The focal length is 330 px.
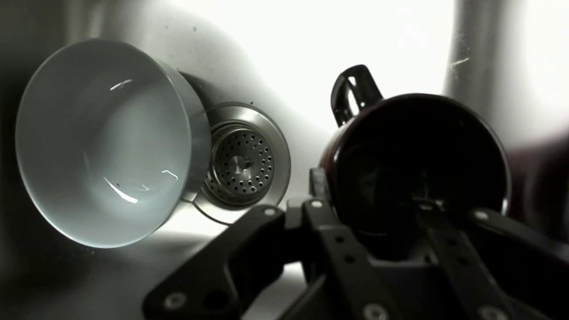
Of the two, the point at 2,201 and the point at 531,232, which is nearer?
the point at 531,232

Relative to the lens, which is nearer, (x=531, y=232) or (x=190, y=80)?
(x=531, y=232)

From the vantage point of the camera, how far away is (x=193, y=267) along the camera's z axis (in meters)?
0.091

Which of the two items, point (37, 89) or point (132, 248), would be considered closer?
point (37, 89)

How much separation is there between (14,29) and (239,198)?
26.2 centimetres

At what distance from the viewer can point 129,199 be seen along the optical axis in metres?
0.347

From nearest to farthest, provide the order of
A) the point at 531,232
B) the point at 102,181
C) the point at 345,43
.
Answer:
1. the point at 531,232
2. the point at 345,43
3. the point at 102,181

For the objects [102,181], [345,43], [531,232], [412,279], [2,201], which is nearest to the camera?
[412,279]

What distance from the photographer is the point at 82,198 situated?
12.91 inches

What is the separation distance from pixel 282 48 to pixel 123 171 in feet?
0.702

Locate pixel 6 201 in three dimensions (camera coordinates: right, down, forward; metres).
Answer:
(-0.261, 0.038, 0.304)

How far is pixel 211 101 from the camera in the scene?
1.065 feet

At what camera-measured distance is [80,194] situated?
0.330 metres

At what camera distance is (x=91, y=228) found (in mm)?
306

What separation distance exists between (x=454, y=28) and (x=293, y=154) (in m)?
0.164

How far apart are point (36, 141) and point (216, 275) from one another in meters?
0.316

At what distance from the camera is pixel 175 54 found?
0.330m

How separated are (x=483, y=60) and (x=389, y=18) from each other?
0.078 m

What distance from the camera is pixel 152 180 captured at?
0.345 metres

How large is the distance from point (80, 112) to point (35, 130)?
43mm

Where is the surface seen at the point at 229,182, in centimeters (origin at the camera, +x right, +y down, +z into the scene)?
(-5.8, 2.3, 32.8)

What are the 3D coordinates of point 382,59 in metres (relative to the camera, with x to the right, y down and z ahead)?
(0.079, -0.084, 0.269)

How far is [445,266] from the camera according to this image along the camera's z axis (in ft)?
0.288
